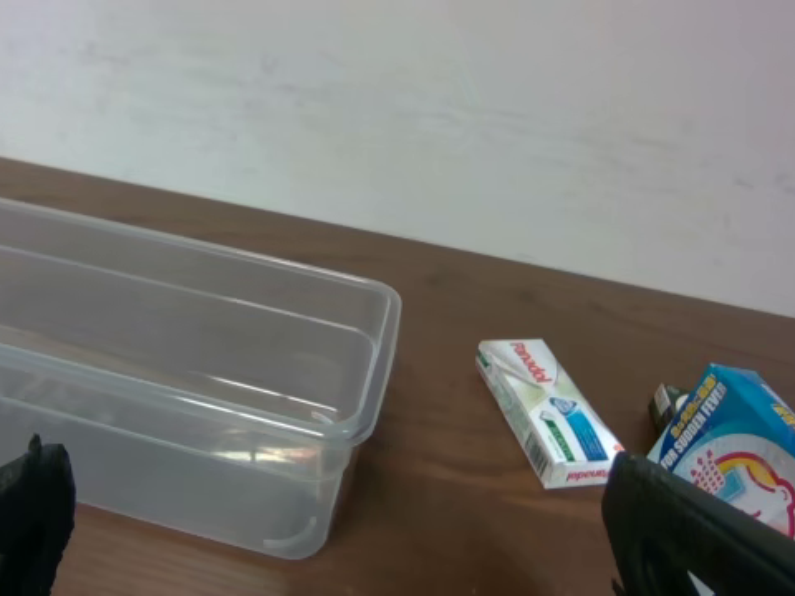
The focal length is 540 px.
<question>How far are the tips of the gripper jaws from the container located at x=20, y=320?
a) 14.2 inches b) 31.0 inches</question>
<answer>a) 14.2 inches</answer>
